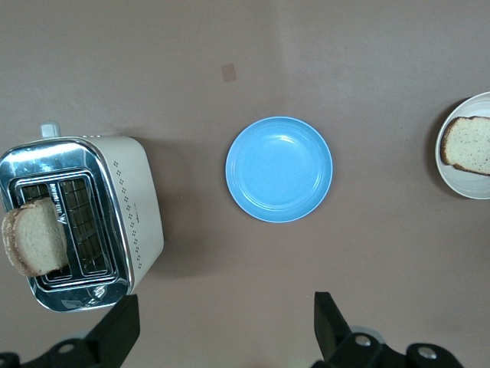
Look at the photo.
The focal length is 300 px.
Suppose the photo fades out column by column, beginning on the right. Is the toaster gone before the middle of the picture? no
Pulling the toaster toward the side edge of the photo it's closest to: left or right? left
